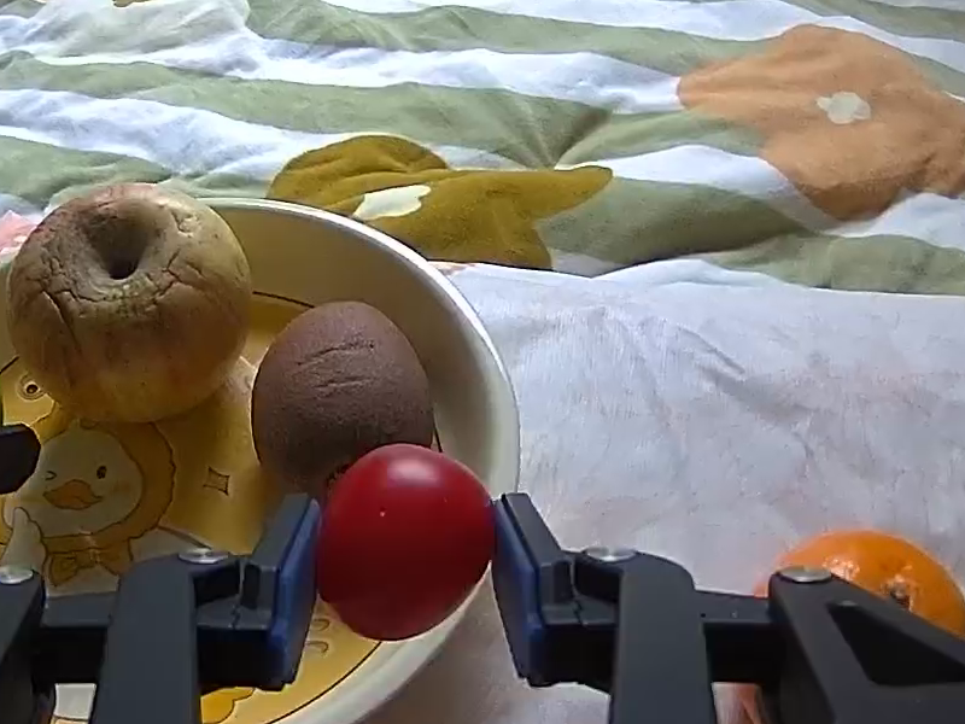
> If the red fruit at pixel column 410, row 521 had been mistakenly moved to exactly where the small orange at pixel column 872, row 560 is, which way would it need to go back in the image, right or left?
left
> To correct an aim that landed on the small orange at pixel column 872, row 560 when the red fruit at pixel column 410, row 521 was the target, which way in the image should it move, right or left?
left
